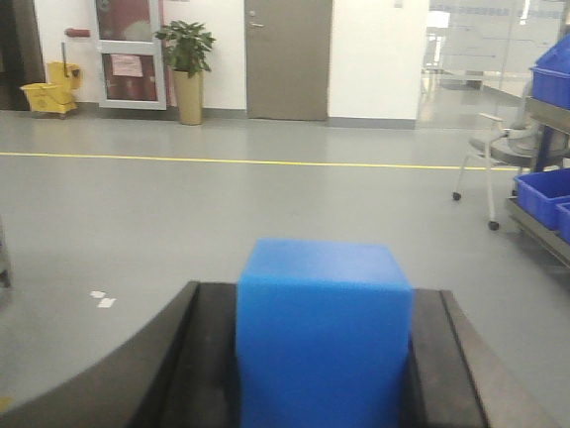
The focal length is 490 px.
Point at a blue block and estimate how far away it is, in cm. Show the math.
Position in the image: (324, 307)
Endpoints: (237, 337), (407, 346)
Apparent size = sqrt((407 - 237)^2 + (346 - 337)^2) = 170 px
Physical size: about 3.2 cm
Depth = focal length * physical size / apparent size = 490 * 3.2 / 170 = 9.2 cm
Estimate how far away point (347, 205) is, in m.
2.89
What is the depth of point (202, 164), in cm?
350.4
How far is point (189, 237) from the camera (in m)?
2.39
